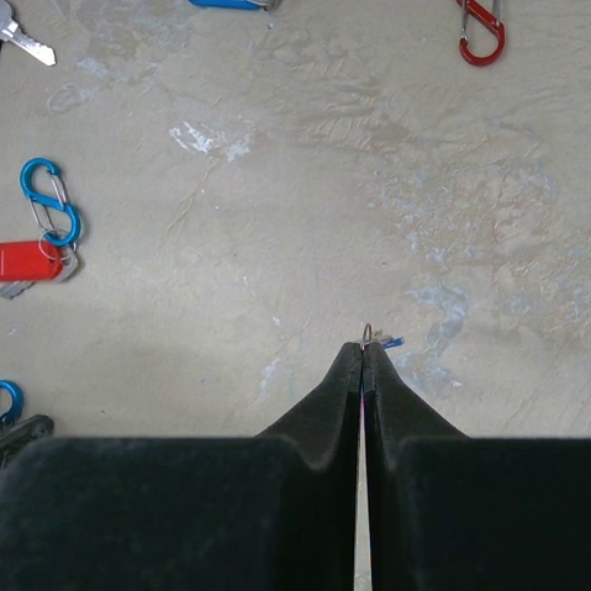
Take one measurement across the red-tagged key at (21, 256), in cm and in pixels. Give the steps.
Actual size ≈ 2.1 cm
Opposite edges: (21, 242), (23, 280)
Size in the image = √((23 - 21)² + (280 - 242)²) = 38 px
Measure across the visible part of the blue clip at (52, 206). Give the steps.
Actual size ≈ 5.3 cm
Opposite edges: (31, 159), (69, 245)
Size in the image = √((69 - 31)² + (245 - 159)²) = 94 px
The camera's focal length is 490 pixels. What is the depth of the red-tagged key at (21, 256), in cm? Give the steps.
Distance = focal length · actual size / size in the image = 490 · 2.1 / 38 = 27.1 cm
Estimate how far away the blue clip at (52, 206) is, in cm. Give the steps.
Distance = focal length · actual size / size in the image = 490 · 5.3 / 94 = 27.6 cm
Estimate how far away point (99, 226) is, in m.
0.267
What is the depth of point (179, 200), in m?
0.262
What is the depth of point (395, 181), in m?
0.251
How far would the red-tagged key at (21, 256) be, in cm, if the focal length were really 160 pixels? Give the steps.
Distance = focal length · actual size / size in the image = 160 · 2.1 / 38 = 8.8 cm
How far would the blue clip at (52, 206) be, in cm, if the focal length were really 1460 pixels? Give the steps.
Distance = focal length · actual size / size in the image = 1460 · 5.3 / 94 = 82.3 cm
